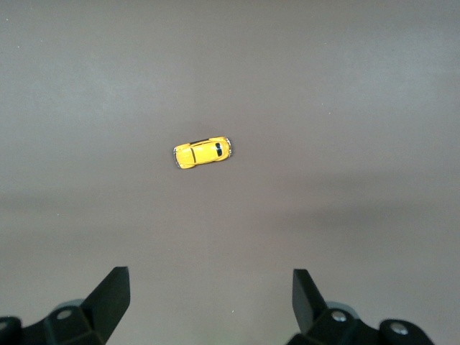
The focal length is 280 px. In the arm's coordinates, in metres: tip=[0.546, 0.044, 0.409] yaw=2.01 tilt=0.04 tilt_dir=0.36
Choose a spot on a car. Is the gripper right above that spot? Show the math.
Car: at (205, 152)
Spot straight below the gripper: (225, 171)
Gap right in the picture ≈ -0.037 m
Gap up in the picture ≈ 0.041 m
Picture right, in the arm's axes = (cos(yaw), sin(yaw)) = (cos(2.01), sin(2.01)) = (-0.425, 0.905)
Picture up, in the arm's axes = (-sin(yaw), cos(yaw)) = (-0.905, -0.425)
Move = gap right × picture right + gap up × picture up = -0.037 × (-0.425, 0.905) + 0.041 × (-0.905, -0.425) = (-0.021, -0.051) m
Goal = tip + move = (0.546, 0.044) + (-0.021, -0.051) = (0.525, -0.007) m
Distance to move = √((-0.021)² + (-0.051)²) = 0.055 m
Lined up (within 0.02 m)? 0.055 ≥ 0.02, so no
